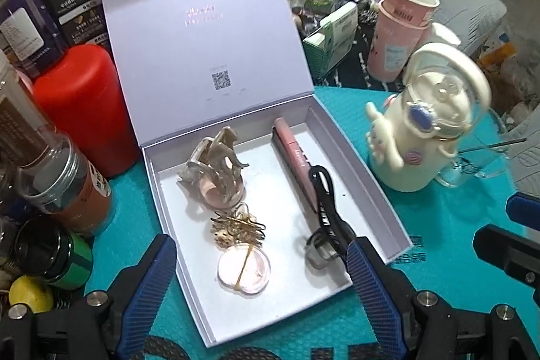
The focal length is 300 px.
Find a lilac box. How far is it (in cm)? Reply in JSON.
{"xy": [208, 51], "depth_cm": 31.9}
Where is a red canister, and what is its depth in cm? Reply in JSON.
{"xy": [80, 92], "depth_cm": 24.9}
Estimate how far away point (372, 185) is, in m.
0.305
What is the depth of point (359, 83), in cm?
47.6
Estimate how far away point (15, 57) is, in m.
0.228
